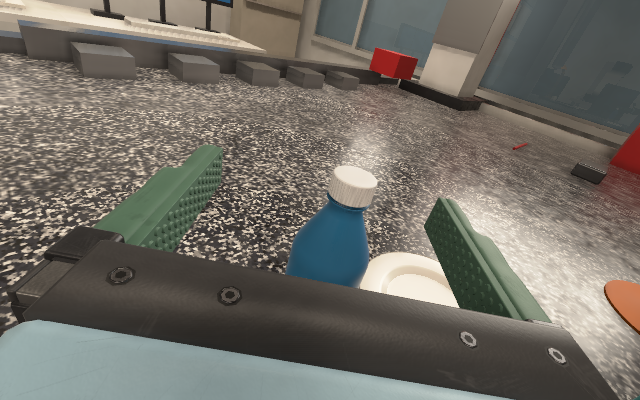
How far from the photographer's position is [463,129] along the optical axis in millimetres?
1310

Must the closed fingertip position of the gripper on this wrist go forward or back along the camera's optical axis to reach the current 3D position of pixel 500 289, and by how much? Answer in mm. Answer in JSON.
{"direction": "back", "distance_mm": 53}

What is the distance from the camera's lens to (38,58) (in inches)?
31.18

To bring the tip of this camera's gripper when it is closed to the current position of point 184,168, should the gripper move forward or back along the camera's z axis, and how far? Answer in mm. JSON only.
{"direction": "back", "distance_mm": 36}

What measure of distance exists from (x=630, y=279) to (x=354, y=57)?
3309mm

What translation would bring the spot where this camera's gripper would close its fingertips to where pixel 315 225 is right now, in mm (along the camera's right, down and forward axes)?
(-8, 24, 64)

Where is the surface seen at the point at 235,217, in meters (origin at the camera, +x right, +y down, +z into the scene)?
(-0.122, 0.025, 0.422)

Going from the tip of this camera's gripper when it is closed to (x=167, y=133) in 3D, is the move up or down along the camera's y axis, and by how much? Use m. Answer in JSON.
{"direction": "up", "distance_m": 0.130}

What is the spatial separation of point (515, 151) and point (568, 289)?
88.7 centimetres

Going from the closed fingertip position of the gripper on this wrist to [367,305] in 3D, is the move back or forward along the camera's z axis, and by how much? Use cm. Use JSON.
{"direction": "back", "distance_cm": 8.9}

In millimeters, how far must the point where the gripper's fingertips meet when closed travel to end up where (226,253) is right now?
250

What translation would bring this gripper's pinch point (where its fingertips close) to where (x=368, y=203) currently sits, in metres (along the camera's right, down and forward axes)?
(0.029, 0.008, 0.051)

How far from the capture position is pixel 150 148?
1.745 ft

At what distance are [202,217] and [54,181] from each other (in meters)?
0.20

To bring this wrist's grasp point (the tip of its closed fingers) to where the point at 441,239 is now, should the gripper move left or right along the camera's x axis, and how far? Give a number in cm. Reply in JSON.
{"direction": "right", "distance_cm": 5.3}

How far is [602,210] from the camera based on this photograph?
2.682 ft

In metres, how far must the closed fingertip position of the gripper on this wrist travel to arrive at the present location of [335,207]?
0.06

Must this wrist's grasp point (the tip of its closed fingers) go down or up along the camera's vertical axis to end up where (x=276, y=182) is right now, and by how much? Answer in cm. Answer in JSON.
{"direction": "up", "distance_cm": 2.6}

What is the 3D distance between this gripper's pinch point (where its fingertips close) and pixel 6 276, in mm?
329

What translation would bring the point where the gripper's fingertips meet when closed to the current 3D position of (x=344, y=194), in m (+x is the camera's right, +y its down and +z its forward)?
(0.011, 0.002, 0.042)
